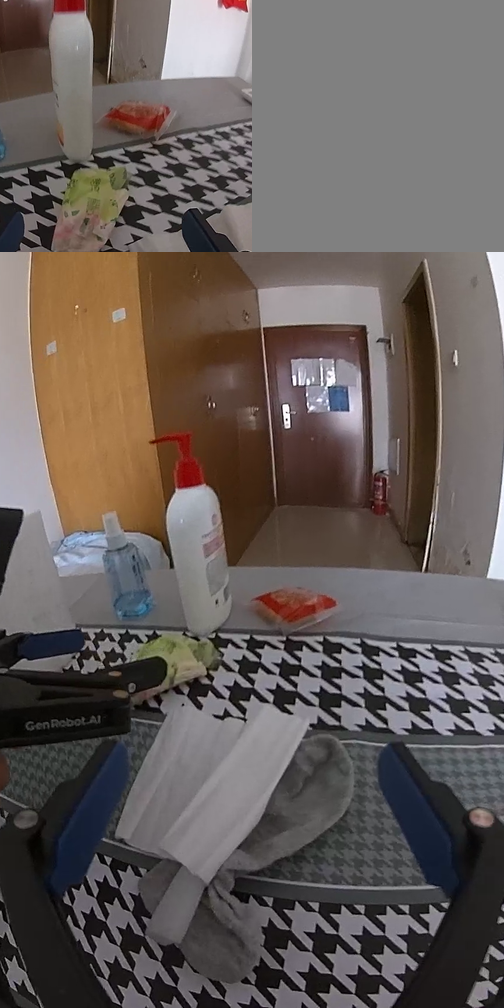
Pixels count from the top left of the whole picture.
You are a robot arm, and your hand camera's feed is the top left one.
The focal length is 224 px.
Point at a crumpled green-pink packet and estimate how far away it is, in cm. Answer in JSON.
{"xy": [93, 209], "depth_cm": 16.0}
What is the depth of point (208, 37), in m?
1.186
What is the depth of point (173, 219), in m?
0.183
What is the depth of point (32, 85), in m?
2.113
